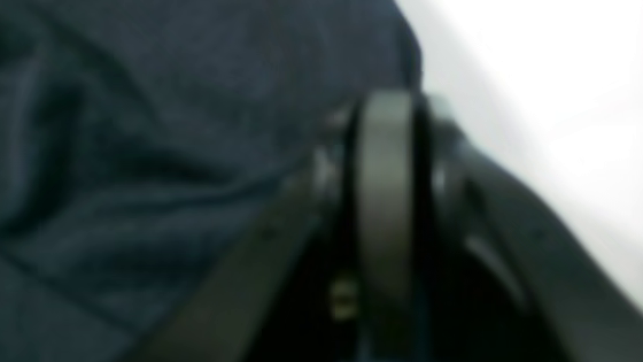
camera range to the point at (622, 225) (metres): 0.149
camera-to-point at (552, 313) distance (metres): 0.066
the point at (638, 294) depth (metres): 0.146
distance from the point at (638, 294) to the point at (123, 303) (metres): 0.124
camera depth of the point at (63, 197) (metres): 0.161
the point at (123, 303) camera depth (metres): 0.152
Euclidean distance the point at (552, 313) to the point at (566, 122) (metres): 0.101
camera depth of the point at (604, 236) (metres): 0.150
